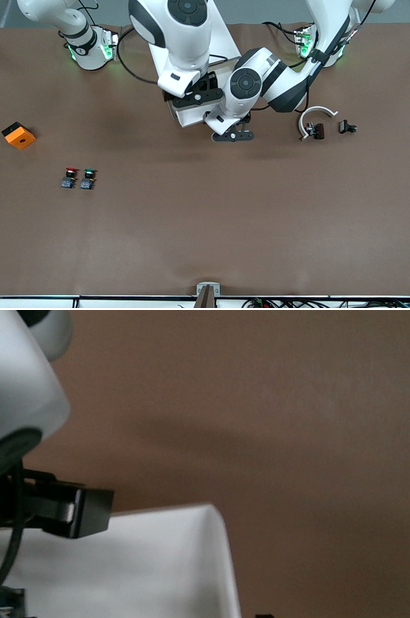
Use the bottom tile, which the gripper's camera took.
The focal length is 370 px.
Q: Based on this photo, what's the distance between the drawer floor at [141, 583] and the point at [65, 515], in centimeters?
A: About 12.8 cm, straight-line.
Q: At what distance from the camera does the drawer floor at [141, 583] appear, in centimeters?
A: About 26.8 cm.
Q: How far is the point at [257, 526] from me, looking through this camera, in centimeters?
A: It's about 50.0 cm away.
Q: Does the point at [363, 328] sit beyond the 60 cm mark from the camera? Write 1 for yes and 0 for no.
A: 0
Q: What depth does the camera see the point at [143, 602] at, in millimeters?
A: 270 mm.
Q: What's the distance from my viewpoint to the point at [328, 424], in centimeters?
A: 49.2 cm, roughly.
